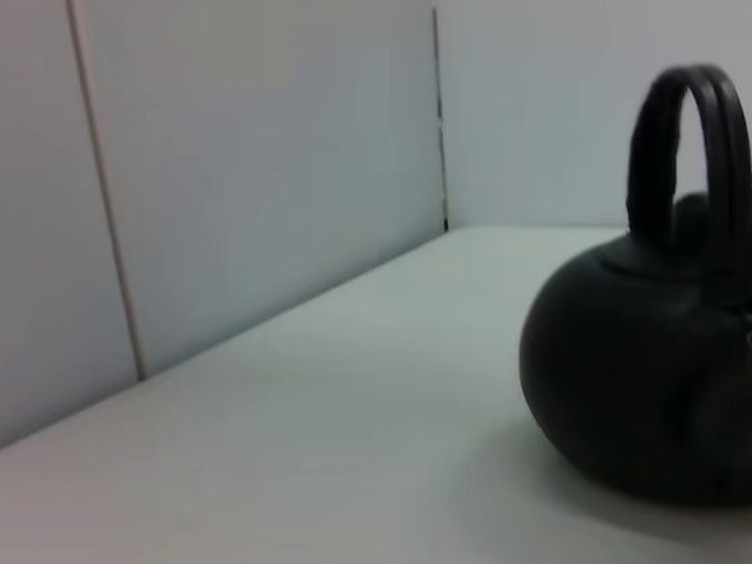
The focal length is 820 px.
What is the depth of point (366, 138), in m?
0.666
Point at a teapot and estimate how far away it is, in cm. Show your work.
Pixel: (660, 391)
Edge pixels: (663, 73), (663, 501)
Size in the image = 501 − 73 = 428 px
True size ≈ 15.7 cm
Depth = focal length × true size / size in the image = 820 × 15.7 / 428 = 30.1 cm
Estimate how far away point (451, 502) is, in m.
0.327
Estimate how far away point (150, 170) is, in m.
0.483
